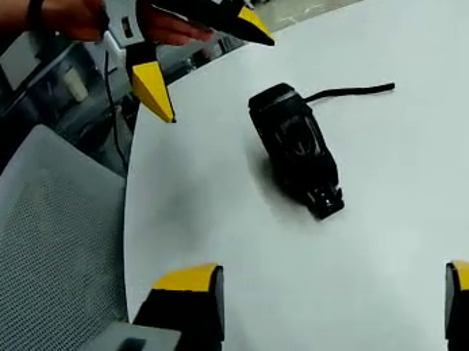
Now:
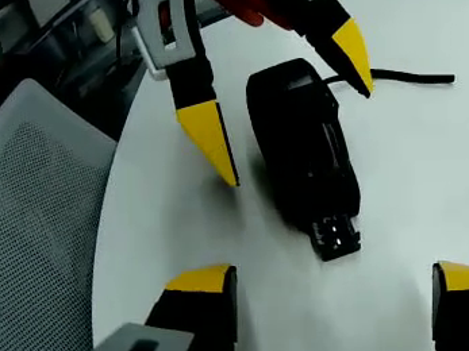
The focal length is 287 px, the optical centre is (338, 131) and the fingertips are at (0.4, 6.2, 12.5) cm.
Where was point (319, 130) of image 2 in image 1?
[303, 122]
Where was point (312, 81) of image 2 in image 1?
[293, 95]
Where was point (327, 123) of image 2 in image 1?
[308, 117]
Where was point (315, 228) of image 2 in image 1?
[309, 195]
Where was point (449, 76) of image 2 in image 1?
[390, 84]
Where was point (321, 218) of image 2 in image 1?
[312, 189]
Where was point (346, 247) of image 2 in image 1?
[334, 205]
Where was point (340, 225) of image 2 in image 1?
[326, 191]
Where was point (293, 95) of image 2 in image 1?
[281, 105]
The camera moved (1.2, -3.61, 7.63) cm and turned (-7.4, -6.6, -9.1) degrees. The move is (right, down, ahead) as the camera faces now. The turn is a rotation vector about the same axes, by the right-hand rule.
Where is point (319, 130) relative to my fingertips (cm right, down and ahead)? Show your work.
In image 1: (303, 122)
Lens distortion: small
Corrected for the turn = (303, 122) rotated by (7.4, 6.6, 9.1) degrees = (341, 82)
Shift in y = 82 - 130 = -48 px
Pixels from centre = 82 - 131 = -49 px
Depth = (focal length * move down - pixels from centre * move ahead) / shift = (287 * (-3.61) - (-49) * 7.63) / (-48) = (-1036.07 - (-373.87)) / (-48) = -662.2 / (-48) = 13.8 cm
Right of the camera = (x - centre x) * depth / focal length = (319 - 338) * 13.8 / 287 = -0.9 cm
Down from the camera = (y - centre y) * depth / focal length = (130 - 131) * 13.8 / 287 = 0.0 cm
From the fingertips = (right, down, depth) - fingertips = (-0.9, 0.0, 13.8) - (0.4, 6.2, 12.5) = (-1.3, -6.2, 1.3) cm
Is that point where the fingertips would close? no
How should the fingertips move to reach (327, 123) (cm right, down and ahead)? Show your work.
In image 1: (308, 117)
Lens distortion: small
Corrected for the turn = (308, 117) rotated by (7.4, 6.6, 9.1) degrees = (346, 78)
Shift in y = 78 - 123 = -45 px
Pixels from centre = 78 - 131 = -53 px
Depth = (focal length * move down - pixels from centre * move ahead) / shift = (287 * (-3.61) - (-53) * 7.63) / (-45) = (-1036.07 - (-404.39)) / (-45) = -631.68 / (-45) = 14.0 cm
Right of the camera = (x - centre x) * depth / focal length = (327 - 338) * 14.0 / 287 = -0.5 cm
Down from the camera = (y - centre y) * depth / focal length = (123 - 131) * 14.0 / 287 = -0.4 cm
From the fingertips = (right, down, depth) - fingertips = (-0.5, -0.4, 14.0) - (0.4, 6.2, 12.5) = (-0.9, -6.6, 1.5) cm
Is that point where the fingertips would close? no
